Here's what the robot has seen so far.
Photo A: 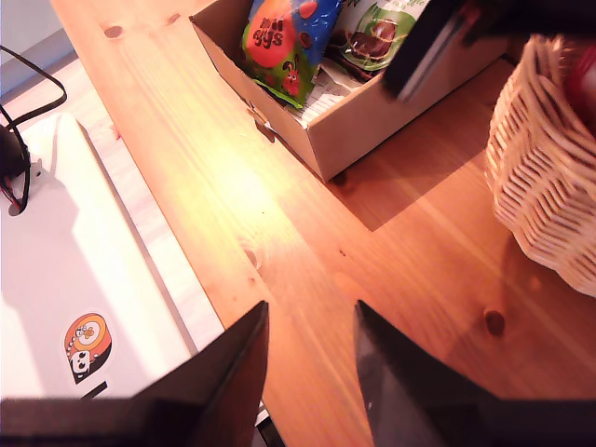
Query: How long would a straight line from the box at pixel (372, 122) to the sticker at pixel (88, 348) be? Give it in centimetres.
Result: Approximately 27.9 cm
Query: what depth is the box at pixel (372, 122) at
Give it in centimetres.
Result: Approximately 33.0 cm
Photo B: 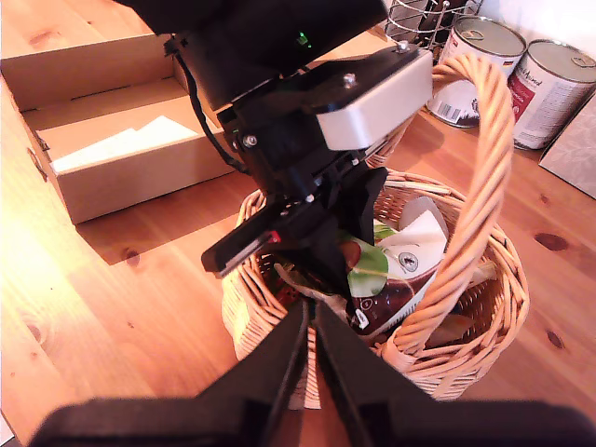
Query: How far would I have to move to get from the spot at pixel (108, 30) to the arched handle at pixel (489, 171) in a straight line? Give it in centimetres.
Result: Approximately 65.4 cm
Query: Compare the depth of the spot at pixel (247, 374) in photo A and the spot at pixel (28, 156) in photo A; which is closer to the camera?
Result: The spot at pixel (247, 374) in photo A
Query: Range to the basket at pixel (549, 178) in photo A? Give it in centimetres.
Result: Approximately 20.1 cm
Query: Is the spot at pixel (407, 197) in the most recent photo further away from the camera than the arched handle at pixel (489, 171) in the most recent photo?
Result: Yep
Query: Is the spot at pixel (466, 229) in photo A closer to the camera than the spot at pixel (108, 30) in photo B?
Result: Yep
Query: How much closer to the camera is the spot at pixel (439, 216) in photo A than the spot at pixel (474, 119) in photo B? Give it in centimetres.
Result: 30.5 cm
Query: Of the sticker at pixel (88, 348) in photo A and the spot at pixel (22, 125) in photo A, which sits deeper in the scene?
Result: The spot at pixel (22, 125) in photo A
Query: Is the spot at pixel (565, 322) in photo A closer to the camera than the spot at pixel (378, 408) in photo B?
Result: Nope
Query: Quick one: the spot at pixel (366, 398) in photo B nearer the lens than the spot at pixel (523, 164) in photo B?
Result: Yep
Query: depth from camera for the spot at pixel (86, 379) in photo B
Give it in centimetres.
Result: Approximately 33.1 cm
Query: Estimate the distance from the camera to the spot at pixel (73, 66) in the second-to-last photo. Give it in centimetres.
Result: Approximately 192.0 cm
